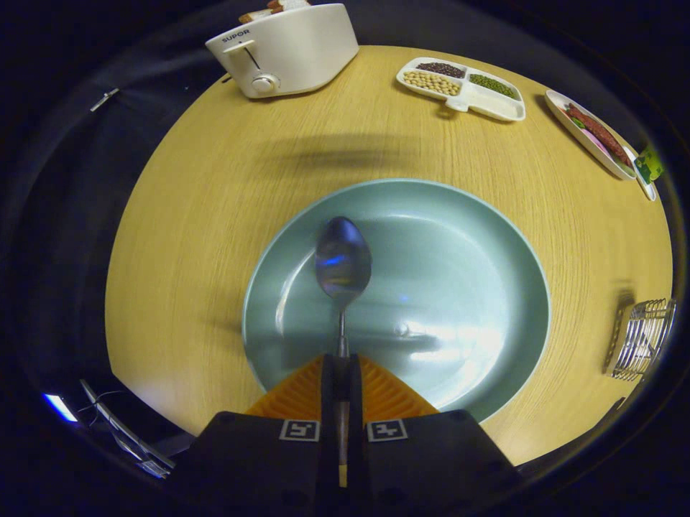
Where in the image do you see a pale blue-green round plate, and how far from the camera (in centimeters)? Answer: x=475, y=244, 15.0 centimetres
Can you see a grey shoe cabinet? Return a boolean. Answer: false
